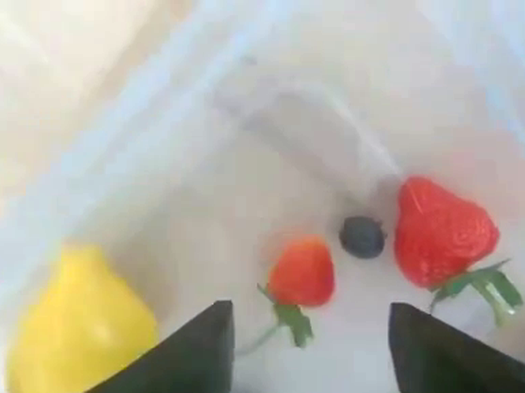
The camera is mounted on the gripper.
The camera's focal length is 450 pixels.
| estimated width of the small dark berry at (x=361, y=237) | 1.6 centimetres. |
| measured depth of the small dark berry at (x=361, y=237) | 15.2 centimetres. |
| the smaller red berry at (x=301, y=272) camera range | 15.1 centimetres. |
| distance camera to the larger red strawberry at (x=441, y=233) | 13.1 centimetres. |
